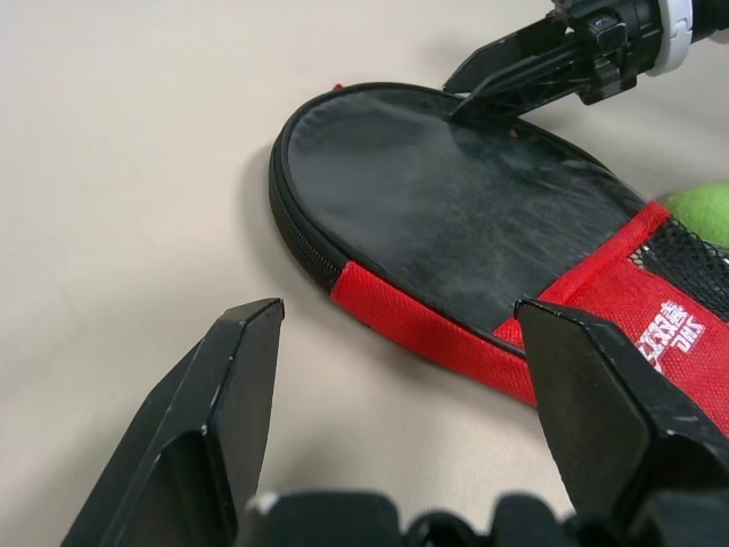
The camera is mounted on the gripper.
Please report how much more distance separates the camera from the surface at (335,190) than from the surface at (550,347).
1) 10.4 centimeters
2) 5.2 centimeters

1) 10.4 centimeters

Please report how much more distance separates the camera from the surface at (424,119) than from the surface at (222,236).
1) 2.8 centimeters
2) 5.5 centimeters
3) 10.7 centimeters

2) 5.5 centimeters

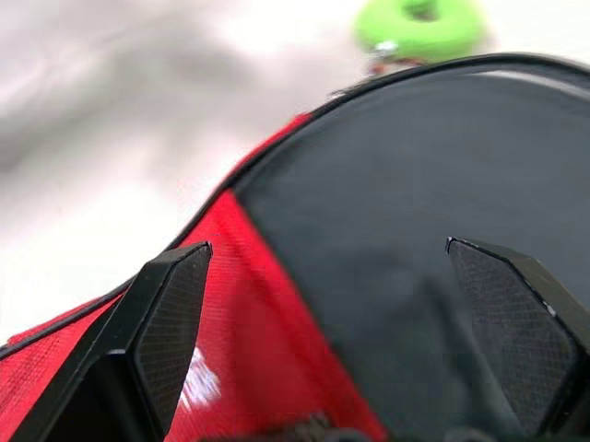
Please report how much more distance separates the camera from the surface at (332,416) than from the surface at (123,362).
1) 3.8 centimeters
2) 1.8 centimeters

1) 3.8 centimeters

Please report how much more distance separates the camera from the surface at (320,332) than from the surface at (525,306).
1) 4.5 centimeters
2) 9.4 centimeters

1) 4.5 centimeters

